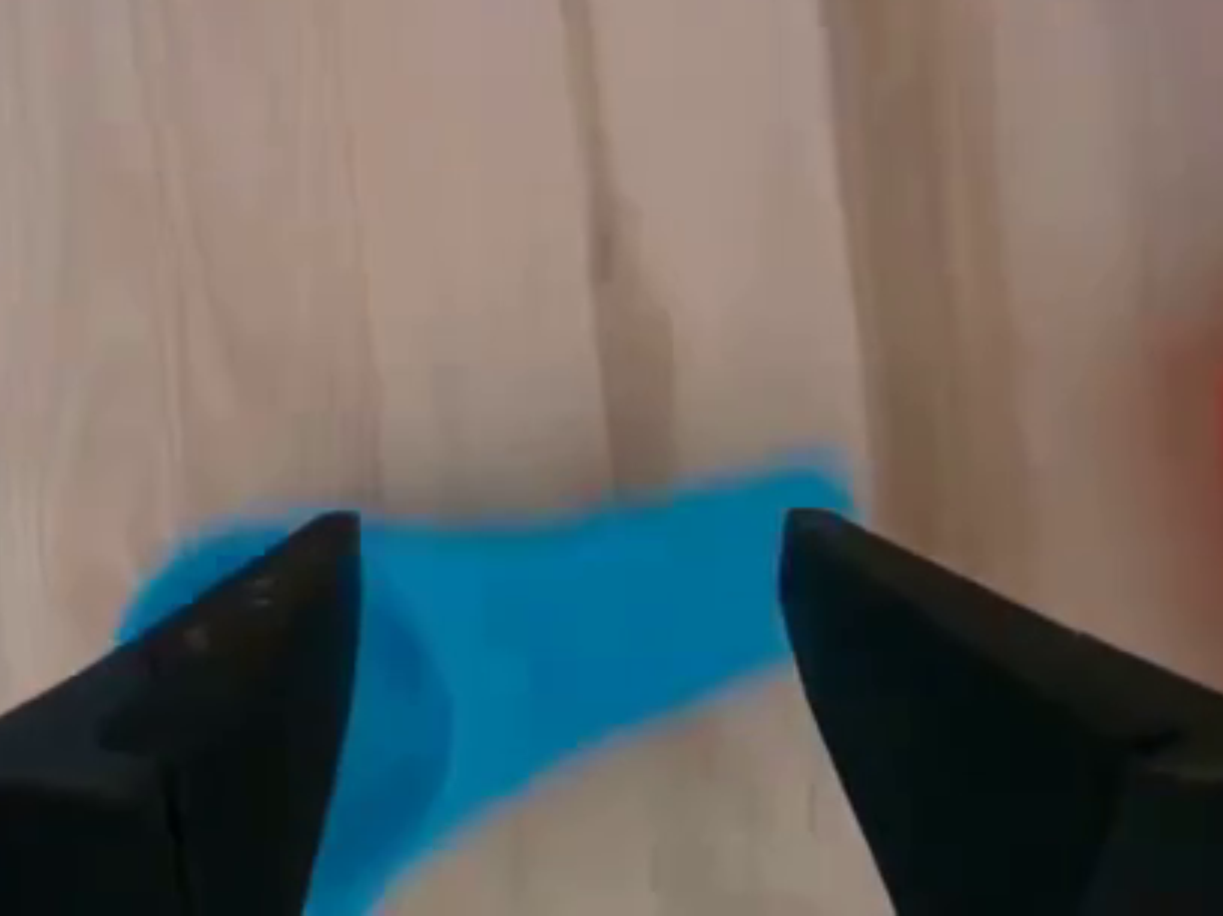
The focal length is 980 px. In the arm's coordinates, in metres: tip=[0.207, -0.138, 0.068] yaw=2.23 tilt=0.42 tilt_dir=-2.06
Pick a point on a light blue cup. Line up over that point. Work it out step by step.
Light blue cup: at (542, 632)
Spot straight below the gripper: (615, 502)
Error right in the image ≈ -0.014 m
Error up in the image ≈ -0.022 m
Image right, in the arm's axes = (cos(yaw), sin(yaw)) = (cos(2.23), sin(2.23)) = (-0.612, 0.790)
Image up, in the arm's axes = (-sin(yaw), cos(yaw)) = (-0.790, -0.612)
Move = error right × image right + error up × image up = -0.014 × (-0.612, 0.790) + (-0.022) × (-0.790, -0.612) = (0.026, 0.002) m
New position = tip + move = (0.207, -0.138) + (0.026, 0.002) = (0.233, -0.136) m
Distance to move = √(0.026² + 0.002²) = 0.026 m
Lined up already (within 0.02 m)? 0.026 ≥ 0.02, so no
